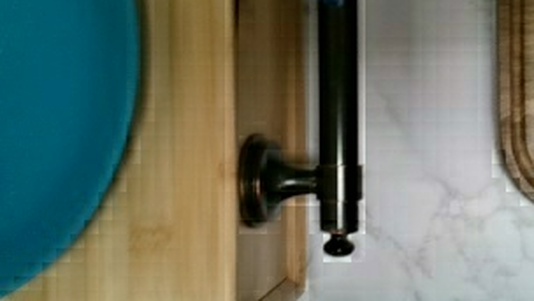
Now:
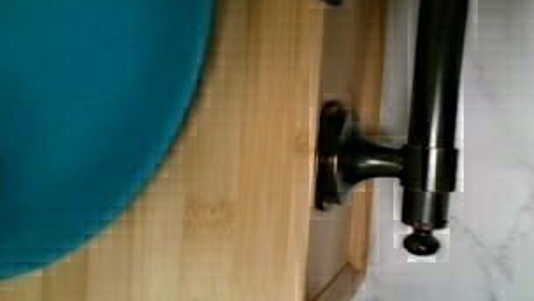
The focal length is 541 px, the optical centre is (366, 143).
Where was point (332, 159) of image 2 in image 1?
[255, 183]
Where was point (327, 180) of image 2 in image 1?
[252, 200]
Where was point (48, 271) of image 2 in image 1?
[12, 300]
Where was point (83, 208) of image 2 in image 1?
[41, 241]
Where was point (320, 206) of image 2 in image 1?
[249, 224]
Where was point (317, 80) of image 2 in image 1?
[232, 119]
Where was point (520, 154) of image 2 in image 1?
[427, 167]
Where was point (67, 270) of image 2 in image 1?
[30, 299]
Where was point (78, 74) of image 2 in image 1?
[31, 130]
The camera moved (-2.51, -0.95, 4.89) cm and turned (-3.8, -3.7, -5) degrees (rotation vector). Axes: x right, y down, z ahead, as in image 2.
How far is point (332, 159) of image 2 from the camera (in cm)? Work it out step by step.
Match in image 1: (255, 183)
Lens distortion: small
Without the rotation = (255, 183) rotated by (3.8, 3.7, 5) degrees = (290, 139)
Parallax in x = 290 - 332 = -42 px
Pixels from centre = 290 - 366 = -76 px
Depth = (focal length · move right - pixels from centre · move ahead) / parallax = (541 · (-2.51) - (-76) · 4.89) / (-42) = (-1357.91 - (-371.64)) / (-42) = -986.27 / (-42) = 23.5 cm
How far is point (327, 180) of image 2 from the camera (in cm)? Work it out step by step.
Match in image 1: (252, 200)
Lens distortion: small
Without the rotation = (252, 200) rotated by (3.8, 3.7, 5) degrees = (286, 155)
Parallax in x = 286 - 327 = -41 px
Pixels from centre = 286 - 366 = -80 px
Depth = (focal length · move right - pixels from centre · move ahead) / parallax = (541 · (-2.51) - (-80) · 4.89) / (-41) = (-1357.91 - (-391.2)) / (-41) = -966.71 / (-41) = 23.6 cm
